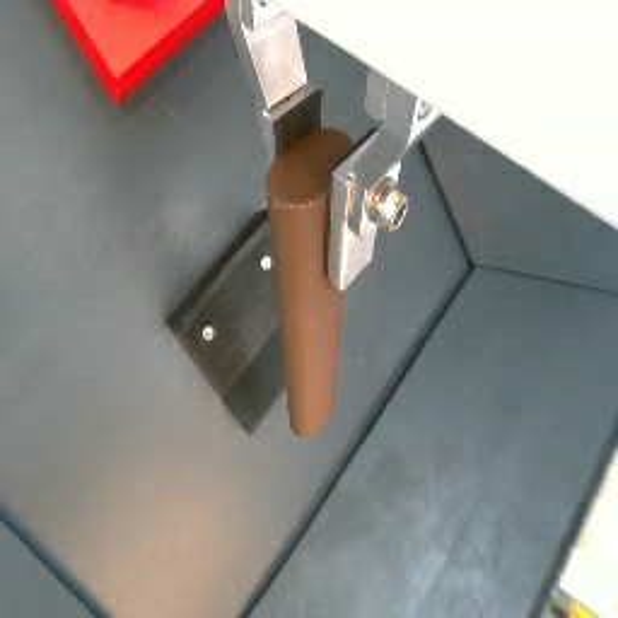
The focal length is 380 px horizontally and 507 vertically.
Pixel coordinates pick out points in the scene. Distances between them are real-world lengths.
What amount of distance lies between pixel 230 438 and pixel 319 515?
12.2 centimetres

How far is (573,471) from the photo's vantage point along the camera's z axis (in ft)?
1.31

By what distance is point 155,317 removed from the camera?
33.7 cm

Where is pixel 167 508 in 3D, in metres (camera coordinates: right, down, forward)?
(-0.125, 0.140, 0.349)

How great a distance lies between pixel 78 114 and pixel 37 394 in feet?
0.57

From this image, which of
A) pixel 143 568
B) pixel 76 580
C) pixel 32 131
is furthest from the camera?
pixel 143 568

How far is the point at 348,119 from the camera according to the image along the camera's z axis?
1.365ft

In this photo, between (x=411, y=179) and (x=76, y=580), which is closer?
(x=76, y=580)

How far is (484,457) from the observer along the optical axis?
1.360ft

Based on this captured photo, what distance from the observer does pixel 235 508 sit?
0.38 meters

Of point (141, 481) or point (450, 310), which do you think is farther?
point (450, 310)

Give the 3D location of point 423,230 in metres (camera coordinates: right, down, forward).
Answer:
(0.153, -0.074, 0.472)

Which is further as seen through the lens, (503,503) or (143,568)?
(503,503)

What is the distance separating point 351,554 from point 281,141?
0.36 m

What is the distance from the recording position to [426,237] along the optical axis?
47.4 centimetres

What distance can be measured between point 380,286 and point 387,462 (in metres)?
0.15

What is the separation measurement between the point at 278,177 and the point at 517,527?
40.3 cm

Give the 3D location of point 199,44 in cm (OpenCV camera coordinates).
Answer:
(-9.4, -18.2, 34.3)

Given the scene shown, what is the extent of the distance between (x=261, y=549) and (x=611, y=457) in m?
0.39

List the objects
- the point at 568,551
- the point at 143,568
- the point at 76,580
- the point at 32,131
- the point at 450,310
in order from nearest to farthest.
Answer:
1. the point at 32,131
2. the point at 76,580
3. the point at 143,568
4. the point at 568,551
5. the point at 450,310

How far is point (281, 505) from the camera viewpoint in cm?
40.2

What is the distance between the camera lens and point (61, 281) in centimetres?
30.4

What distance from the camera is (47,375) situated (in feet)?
0.99
